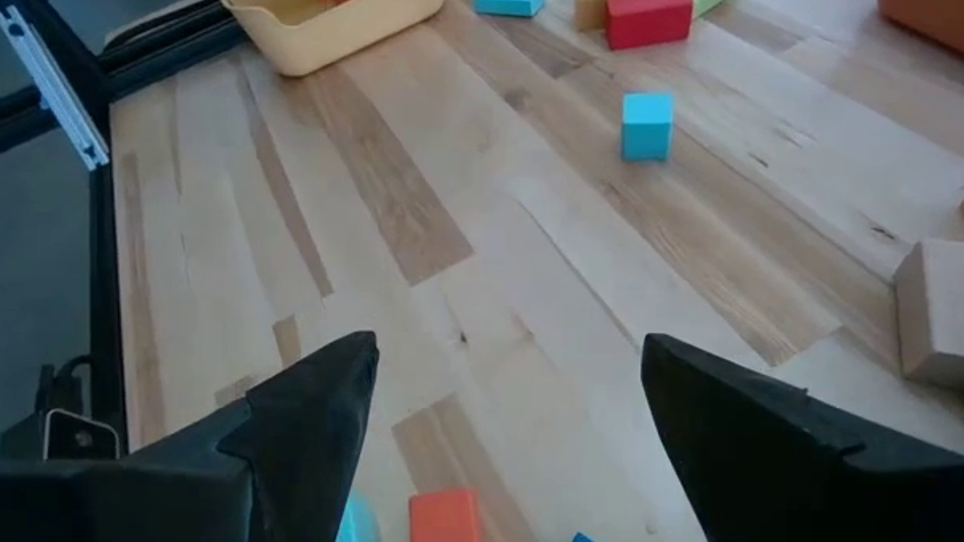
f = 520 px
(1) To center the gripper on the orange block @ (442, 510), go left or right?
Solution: Left.
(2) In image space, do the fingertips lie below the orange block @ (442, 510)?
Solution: No.
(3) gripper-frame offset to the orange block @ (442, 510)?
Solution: 1.9cm left, 12.4cm down, 7.6cm forward.
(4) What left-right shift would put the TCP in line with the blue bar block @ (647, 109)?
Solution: 10.8cm right.
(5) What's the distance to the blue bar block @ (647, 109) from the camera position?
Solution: 32.9cm.
